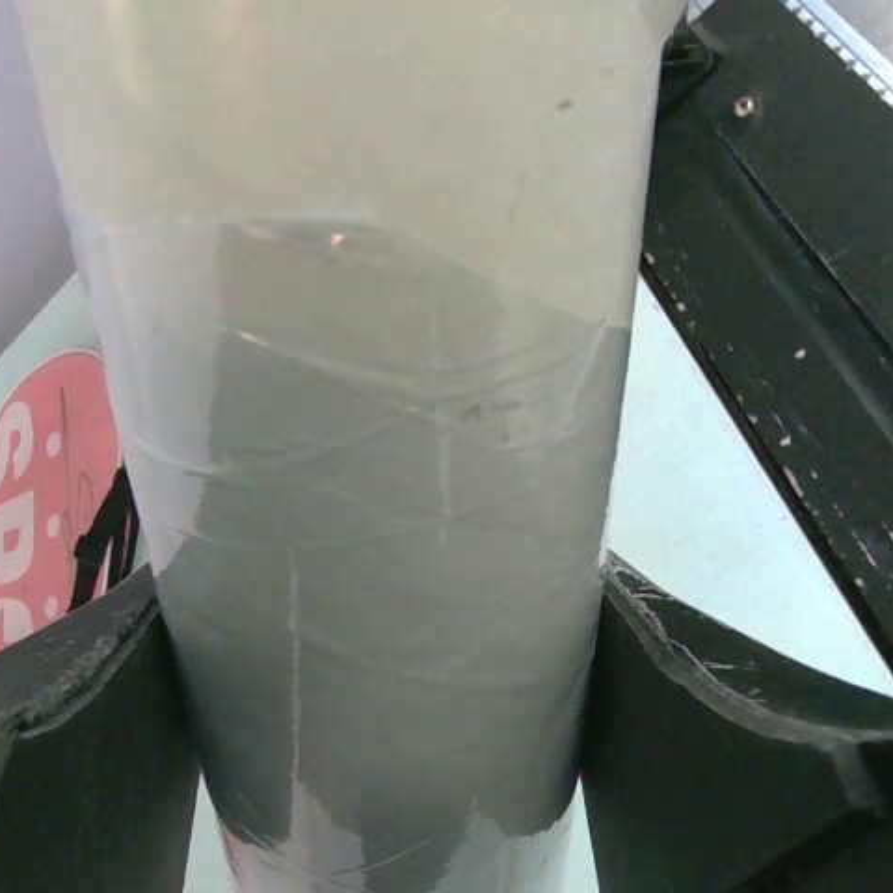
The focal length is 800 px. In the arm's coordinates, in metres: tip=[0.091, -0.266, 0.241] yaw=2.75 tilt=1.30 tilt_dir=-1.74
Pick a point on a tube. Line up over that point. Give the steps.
Tube: at (354, 168)
Where the gripper would land: (759, 643)
Offset right in the picture ≈ 0.059 m (measured in the arm's xy plane; from this camera angle, the point appears left of the landing spot)
Offset up in the picture ≈ 0.006 m
Picture right, in the arm's axes = (cos(yaw), sin(yaw)) = (cos(2.75), sin(2.75)) = (-0.924, 0.382)
Picture up, in the arm's axes = (-sin(yaw), cos(yaw)) = (-0.382, -0.924)
Move = offset right × picture right + offset up × picture up = 0.059 × (-0.924, 0.382) + 0.006 × (-0.382, -0.924) = (-0.057, 0.017) m
New position = tip + move = (0.091, -0.266) + (-0.057, 0.017) = (0.034, -0.249) m
Length of the move = √((-0.057)² + 0.017²) = 0.059 m
Lined up already (within 0.02 m)? 0.059 ≥ 0.02, so no
